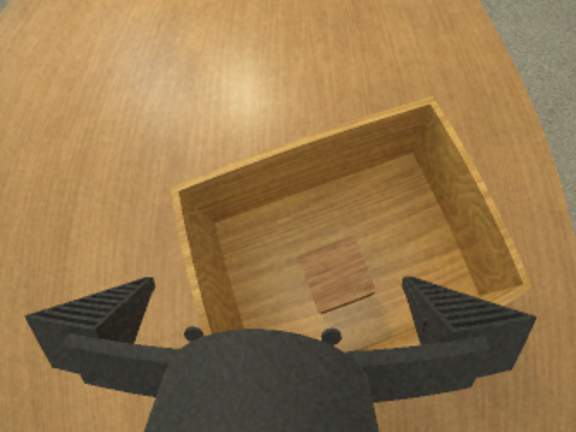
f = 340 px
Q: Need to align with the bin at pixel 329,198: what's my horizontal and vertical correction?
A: Move 29 millimetres to the right and 5 millimetres up to align with the bin.
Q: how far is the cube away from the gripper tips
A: Close to 42 millimetres.
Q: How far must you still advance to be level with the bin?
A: 85 millimetres forward.
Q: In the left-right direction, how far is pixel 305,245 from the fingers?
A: 14 millimetres to the right to line up with pixel 305,245.
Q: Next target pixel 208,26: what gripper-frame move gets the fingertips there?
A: Head 77 millimetres to the left, 135 millimetres up and 222 millimetres forward.
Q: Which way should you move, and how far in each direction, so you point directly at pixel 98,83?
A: Shift it 193 millimetres to the left and 91 millimetres up.
